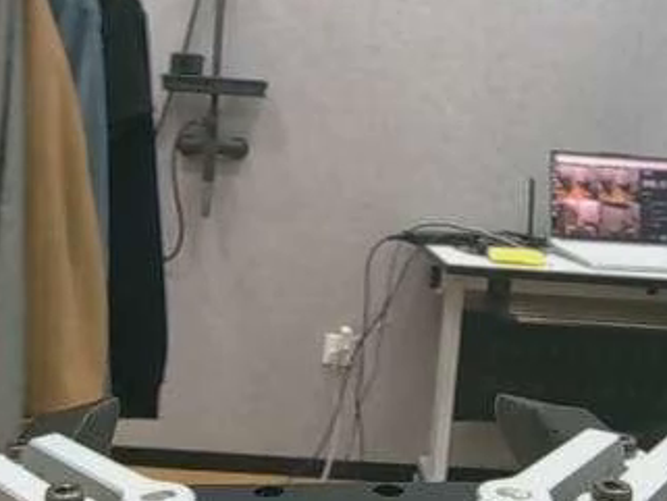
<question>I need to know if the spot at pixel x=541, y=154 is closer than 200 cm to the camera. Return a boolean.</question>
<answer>False</answer>
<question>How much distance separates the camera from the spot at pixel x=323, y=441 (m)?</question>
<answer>2.413 m.</answer>
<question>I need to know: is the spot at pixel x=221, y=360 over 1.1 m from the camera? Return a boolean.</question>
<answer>True</answer>
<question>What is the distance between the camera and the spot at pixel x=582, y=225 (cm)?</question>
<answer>216.7 cm.</answer>
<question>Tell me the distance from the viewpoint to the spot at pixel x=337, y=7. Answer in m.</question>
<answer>2.257 m.</answer>
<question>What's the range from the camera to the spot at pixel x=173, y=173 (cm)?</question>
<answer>224.8 cm.</answer>
